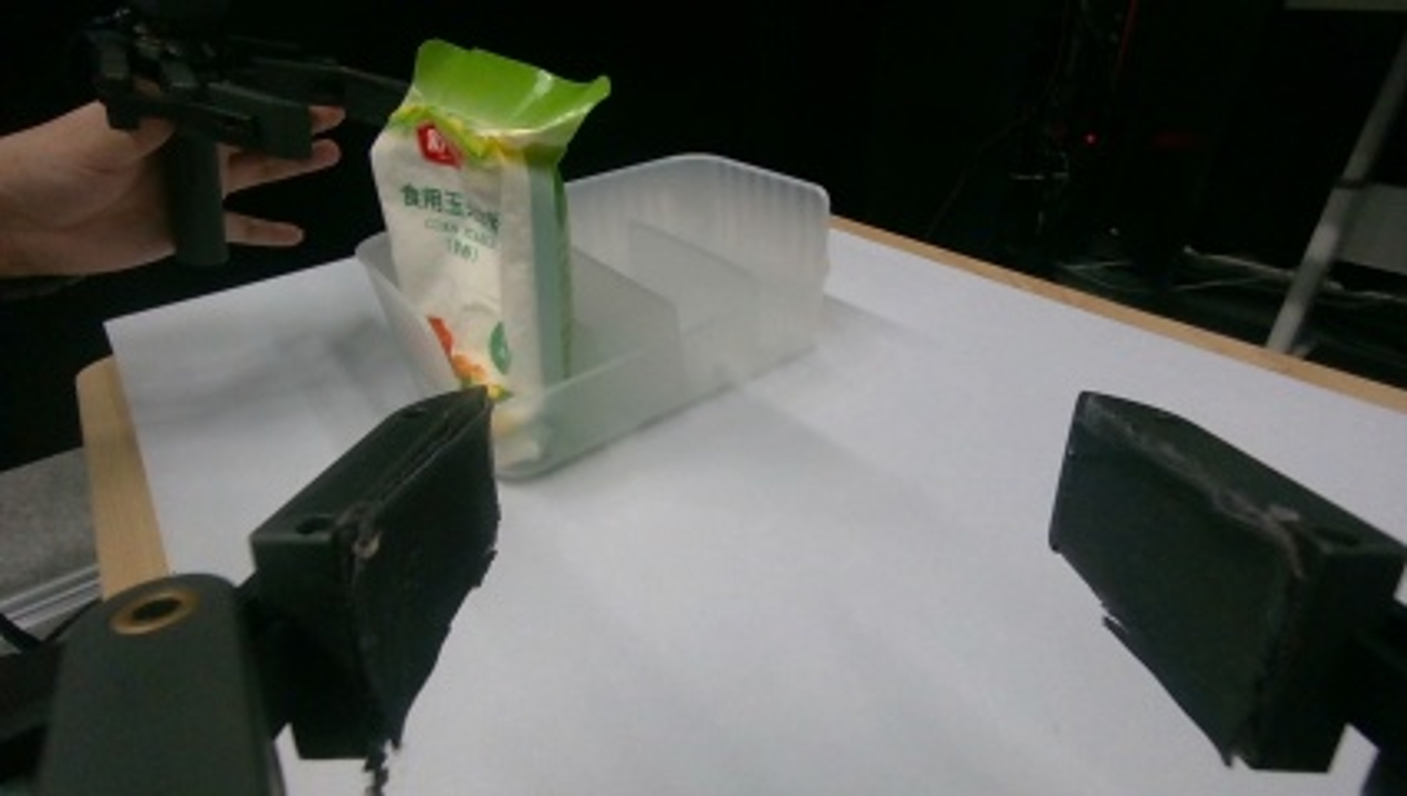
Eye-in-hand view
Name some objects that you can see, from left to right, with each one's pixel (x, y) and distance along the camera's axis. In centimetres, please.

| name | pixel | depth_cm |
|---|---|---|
| green white food packet | [466, 174] | 30.7 |
| clear plastic storage bin | [695, 276] | 42.5 |

